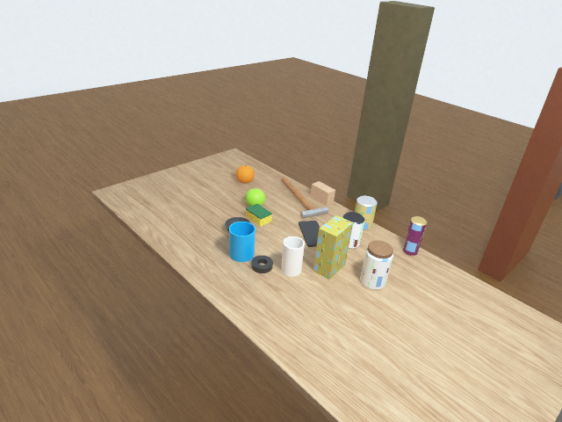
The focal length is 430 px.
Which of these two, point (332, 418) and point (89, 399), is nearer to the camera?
point (332, 418)

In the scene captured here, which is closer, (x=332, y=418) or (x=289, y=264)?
(x=332, y=418)

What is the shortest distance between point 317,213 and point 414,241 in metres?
0.38

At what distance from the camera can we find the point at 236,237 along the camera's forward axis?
1334mm

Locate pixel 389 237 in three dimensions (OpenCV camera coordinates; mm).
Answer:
(397, 98, 1555)

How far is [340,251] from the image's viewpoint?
1.32 m

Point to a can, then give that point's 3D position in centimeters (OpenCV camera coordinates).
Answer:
[366, 210], at (30.9, -0.2, 153.6)

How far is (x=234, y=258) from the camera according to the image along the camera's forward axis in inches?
54.40

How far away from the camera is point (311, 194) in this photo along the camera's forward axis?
1.76m

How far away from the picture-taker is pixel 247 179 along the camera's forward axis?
5.887 ft

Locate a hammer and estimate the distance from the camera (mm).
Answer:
(304,201), 1690 mm

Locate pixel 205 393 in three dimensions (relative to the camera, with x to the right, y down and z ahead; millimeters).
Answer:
(-328, 786, 1833)

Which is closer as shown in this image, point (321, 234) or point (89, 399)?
point (321, 234)

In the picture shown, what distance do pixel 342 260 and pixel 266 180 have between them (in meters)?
0.63

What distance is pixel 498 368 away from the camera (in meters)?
1.09

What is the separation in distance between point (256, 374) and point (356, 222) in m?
0.94

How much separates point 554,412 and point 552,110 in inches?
63.84

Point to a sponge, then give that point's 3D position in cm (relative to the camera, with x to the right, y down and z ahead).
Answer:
[258,214], at (-8.2, 1.4, 155.8)

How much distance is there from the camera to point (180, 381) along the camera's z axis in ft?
6.14

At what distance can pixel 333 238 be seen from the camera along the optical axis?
1.26 meters

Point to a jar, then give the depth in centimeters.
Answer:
(377, 265), 125.5 centimeters
